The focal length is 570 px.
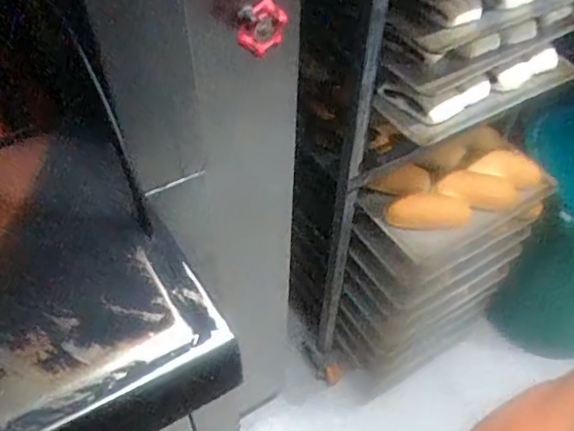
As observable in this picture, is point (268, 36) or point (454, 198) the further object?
point (454, 198)

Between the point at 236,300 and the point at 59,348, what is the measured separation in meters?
0.875

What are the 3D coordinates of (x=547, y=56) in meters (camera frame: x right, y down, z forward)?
(0.384, -0.234, 0.846)

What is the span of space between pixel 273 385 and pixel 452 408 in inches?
17.51

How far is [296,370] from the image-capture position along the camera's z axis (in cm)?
133.1

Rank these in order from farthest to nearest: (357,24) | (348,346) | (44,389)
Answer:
(348,346)
(357,24)
(44,389)

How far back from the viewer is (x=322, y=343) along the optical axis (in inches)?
50.23

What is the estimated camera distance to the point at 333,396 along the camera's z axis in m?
1.354

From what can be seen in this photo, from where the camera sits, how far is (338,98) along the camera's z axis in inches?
32.25

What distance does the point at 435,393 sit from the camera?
1380 millimetres

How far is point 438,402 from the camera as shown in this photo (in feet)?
4.530

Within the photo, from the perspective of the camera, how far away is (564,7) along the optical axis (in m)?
0.805

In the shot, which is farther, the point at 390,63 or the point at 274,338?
the point at 274,338

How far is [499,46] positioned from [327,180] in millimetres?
331

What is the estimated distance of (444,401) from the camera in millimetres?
1382

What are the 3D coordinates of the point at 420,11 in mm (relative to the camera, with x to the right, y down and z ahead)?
(153, -236, 661)

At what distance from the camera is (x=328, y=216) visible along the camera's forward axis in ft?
3.289

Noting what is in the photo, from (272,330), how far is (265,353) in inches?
2.24

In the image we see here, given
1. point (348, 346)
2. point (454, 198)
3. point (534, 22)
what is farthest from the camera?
point (348, 346)

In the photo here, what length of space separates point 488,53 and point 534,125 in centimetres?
34.5

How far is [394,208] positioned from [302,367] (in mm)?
563

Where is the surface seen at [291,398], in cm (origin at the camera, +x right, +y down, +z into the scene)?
(1.0, 43.0, 133.2)

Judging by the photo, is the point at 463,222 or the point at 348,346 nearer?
the point at 463,222
